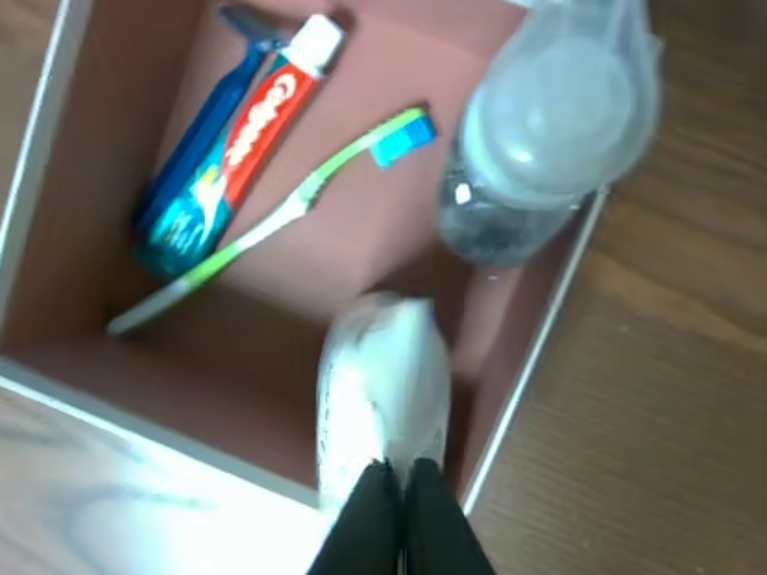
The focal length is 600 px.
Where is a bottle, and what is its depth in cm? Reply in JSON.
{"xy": [562, 106], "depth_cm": 11.5}
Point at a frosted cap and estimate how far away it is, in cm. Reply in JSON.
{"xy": [316, 41], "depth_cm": 26.5}
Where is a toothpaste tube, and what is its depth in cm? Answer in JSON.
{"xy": [180, 241], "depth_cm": 29.0}
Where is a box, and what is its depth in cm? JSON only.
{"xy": [202, 389], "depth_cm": 27.9}
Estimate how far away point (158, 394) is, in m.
0.253
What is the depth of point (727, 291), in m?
0.281
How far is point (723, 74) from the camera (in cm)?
27.0
